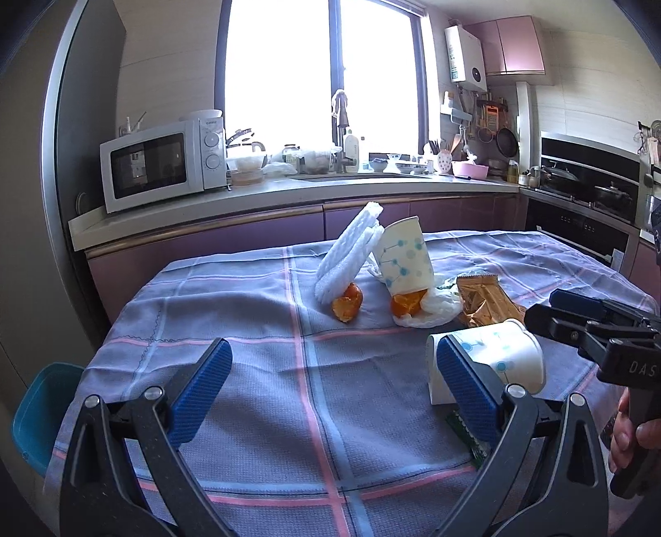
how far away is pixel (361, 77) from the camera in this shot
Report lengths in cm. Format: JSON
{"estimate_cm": 126.5}
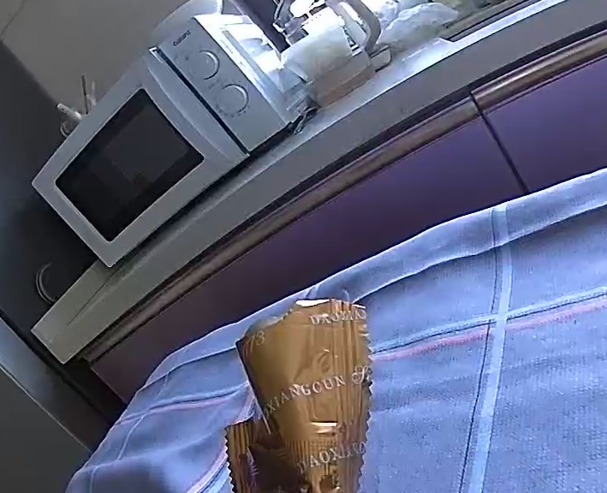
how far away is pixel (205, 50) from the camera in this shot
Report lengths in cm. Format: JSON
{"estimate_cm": 78.0}
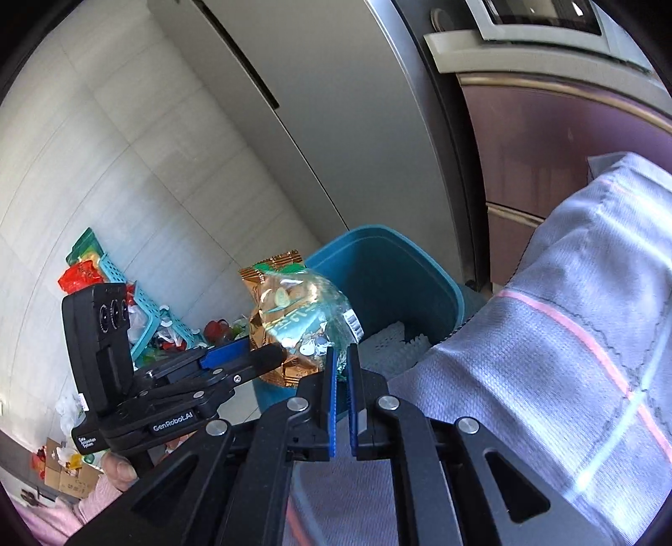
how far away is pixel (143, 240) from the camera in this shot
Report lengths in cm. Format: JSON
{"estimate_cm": 89.8}
